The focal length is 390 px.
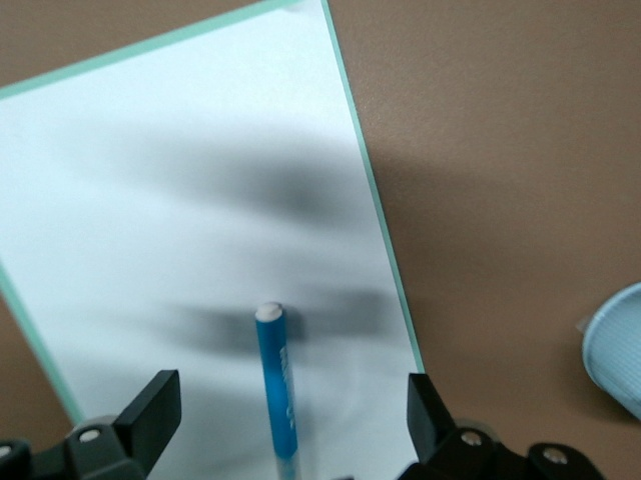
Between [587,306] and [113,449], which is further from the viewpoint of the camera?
[587,306]

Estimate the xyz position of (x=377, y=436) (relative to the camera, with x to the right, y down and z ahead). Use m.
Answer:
(0.035, 0.126, 0.249)

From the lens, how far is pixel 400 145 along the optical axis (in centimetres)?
20.6

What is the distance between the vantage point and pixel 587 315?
0.761ft

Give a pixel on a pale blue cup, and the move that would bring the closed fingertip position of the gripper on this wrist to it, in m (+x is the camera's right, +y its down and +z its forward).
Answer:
(617,345), offset (0.172, -0.003, 0.046)

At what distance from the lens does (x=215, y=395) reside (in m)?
0.240

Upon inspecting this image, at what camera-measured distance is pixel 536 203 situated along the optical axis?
21.4cm

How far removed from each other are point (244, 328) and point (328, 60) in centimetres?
15.5

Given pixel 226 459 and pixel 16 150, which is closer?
pixel 16 150

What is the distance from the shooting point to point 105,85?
0.639 feet

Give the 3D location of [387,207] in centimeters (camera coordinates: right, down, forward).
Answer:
(3.5, -1.9, 21.4)

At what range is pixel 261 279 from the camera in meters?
0.222

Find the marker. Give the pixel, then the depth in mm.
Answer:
[274,390], 225 mm

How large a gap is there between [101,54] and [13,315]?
0.521ft

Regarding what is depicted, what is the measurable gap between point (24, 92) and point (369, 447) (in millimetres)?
283

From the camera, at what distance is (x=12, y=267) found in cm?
21.8

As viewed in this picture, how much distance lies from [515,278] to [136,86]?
0.232 metres

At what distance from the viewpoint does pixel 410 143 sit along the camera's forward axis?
0.674 feet

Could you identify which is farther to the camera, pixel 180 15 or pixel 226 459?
pixel 226 459
